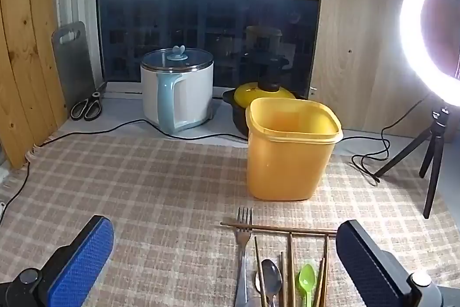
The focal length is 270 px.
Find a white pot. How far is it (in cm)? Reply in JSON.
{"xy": [177, 90], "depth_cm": 55.7}
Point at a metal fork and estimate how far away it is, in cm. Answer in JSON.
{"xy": [243, 261], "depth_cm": 36.8}
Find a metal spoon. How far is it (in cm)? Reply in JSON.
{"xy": [271, 292], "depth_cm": 32.0}
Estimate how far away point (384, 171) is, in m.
0.49
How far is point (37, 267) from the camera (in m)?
0.31
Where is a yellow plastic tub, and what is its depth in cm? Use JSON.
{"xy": [288, 149], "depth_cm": 36.8}
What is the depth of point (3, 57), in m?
0.39
